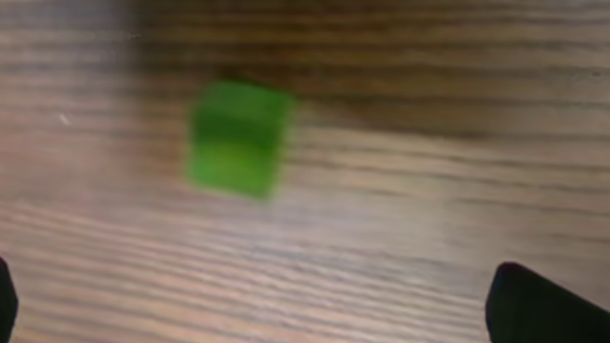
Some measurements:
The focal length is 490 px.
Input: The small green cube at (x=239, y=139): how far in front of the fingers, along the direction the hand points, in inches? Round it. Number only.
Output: 2
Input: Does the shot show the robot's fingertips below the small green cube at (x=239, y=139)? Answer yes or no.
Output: yes
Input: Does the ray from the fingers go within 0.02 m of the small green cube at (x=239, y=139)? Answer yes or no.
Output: yes
